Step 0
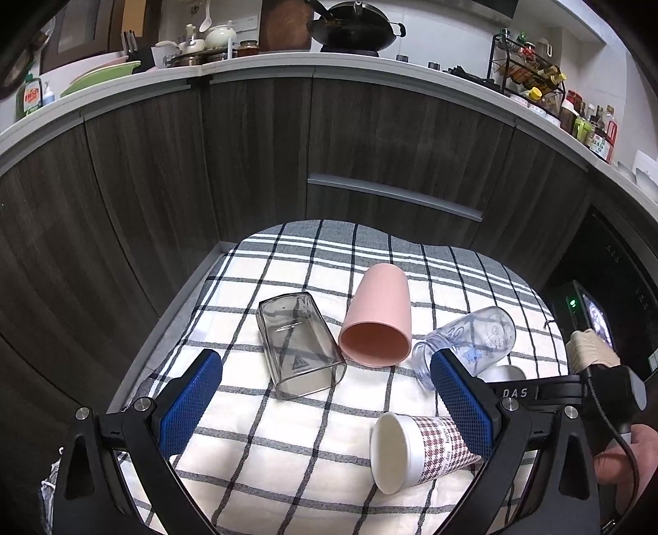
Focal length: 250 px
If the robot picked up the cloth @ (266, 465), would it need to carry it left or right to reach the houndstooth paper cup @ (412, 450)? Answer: right
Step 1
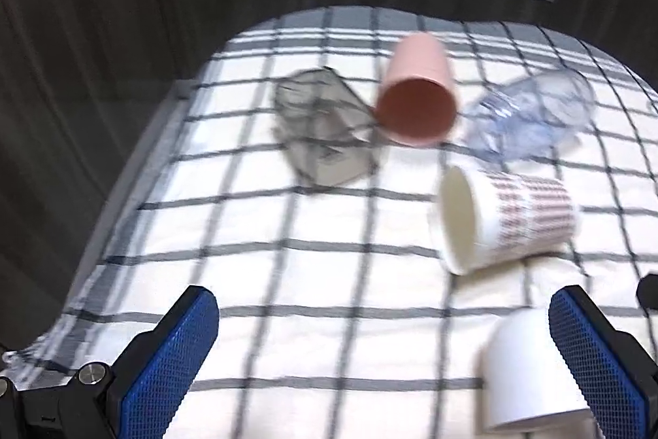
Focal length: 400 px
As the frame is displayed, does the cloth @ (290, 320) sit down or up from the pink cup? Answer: down
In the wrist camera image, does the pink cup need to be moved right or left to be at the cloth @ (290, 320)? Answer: left
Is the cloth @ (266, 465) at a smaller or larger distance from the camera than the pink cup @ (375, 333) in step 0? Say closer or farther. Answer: closer
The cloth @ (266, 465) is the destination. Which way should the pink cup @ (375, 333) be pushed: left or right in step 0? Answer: left
